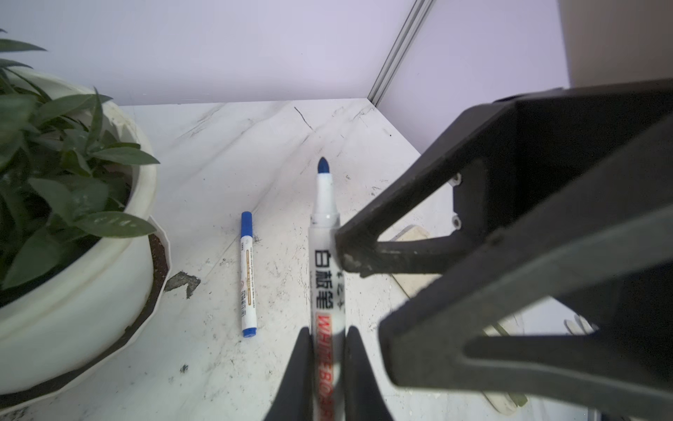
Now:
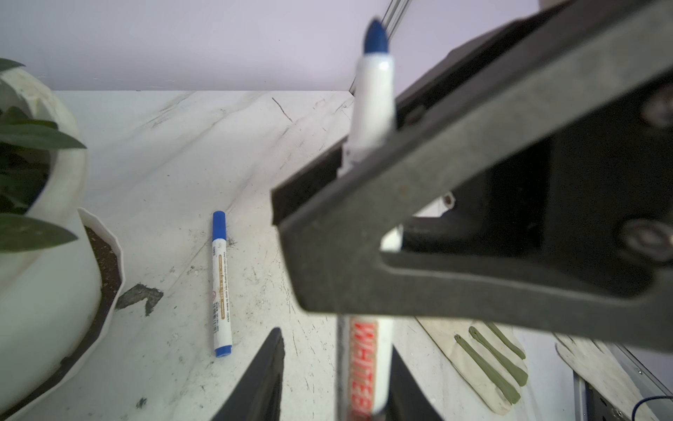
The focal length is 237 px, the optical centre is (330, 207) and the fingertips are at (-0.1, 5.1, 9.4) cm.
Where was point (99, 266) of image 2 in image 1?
[151, 254]
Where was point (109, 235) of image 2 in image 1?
[159, 230]
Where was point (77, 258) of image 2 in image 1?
[142, 246]
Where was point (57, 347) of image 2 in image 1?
[123, 317]
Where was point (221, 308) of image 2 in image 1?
[248, 296]
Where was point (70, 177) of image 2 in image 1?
[148, 186]
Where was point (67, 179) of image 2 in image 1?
[146, 187]
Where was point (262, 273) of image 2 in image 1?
[283, 268]
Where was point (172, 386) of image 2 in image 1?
[208, 357]
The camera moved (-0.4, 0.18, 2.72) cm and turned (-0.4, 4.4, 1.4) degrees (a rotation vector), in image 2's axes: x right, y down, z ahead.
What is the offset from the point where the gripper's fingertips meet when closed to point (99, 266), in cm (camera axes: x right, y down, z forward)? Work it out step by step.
In image 1: (151, 254)
Lens distortion: small
Corrected for the turn = (151, 254) rotated by (0.4, -4.4, -1.4) degrees = (122, 260)
Parallax in x = 122 - 99 = 23 px
Pixels from centre = 122 - 330 = -208 px
Depth = (focal length * move right - pixels from centre * move ahead) / parallax = (237 * (-0.4) - (-208) * 2.72) / 23 = (-94.8 - (-565.76)) / 23 = 470.96 / 23 = 20.5 cm
Right of the camera ≈ -20.0 cm
Down from the camera ≈ 4.8 cm
From the fingertips = (right, down, depth) - fingertips = (-20.0, 4.8, 20.5) - (-0.1, 5.1, 9.4) = (-19.9, -0.3, 11.1) cm
Is that point where the fingertips would close? no
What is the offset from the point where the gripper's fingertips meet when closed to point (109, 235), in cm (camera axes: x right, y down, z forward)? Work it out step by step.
In image 1: (159, 230)
Lens distortion: small
Corrected for the turn = (159, 230) rotated by (0.4, -4.4, -1.4) degrees = (130, 234)
Parallax in x = 130 - 109 = 21 px
Pixels from centre = 130 - 330 = -200 px
Depth = (focal length * move right - pixels from centre * move ahead) / parallax = (237 * (-0.4) - (-200) * 2.72) / 21 = (-94.8 - (-544)) / 21 = 449.2 / 21 = 21.4 cm
Right of the camera = (x - centre x) * depth / focal length = (109 - 330) * 21.4 / 237 = -20.0 cm
Down from the camera = (y - centre y) * depth / focal length = (235 - 207) * 21.4 / 237 = 2.5 cm
From the fingertips = (right, down, depth) - fingertips = (-20.0, 2.5, 21.4) - (-0.1, 5.1, 9.4) = (-19.9, -2.6, 12.0) cm
Is that point where the fingertips would close? no
